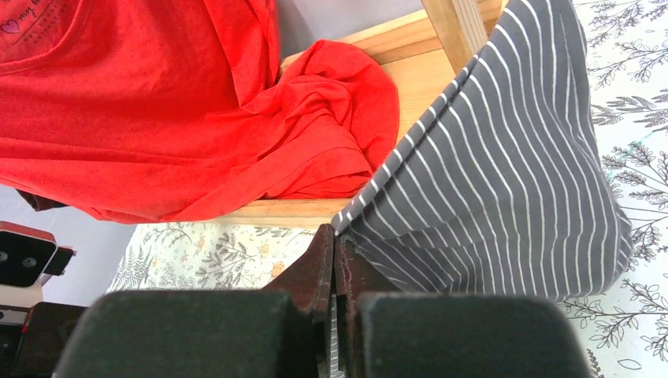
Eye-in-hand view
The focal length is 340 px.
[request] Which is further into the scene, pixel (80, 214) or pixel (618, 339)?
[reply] Pixel (80, 214)
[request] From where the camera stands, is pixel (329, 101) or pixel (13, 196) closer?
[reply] Pixel (329, 101)
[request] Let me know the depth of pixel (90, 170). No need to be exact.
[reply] 359 mm
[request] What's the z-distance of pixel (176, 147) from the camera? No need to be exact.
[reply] 441 mm
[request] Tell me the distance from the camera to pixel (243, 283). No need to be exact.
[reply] 424 mm
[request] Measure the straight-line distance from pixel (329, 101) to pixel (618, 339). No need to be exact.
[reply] 337 mm
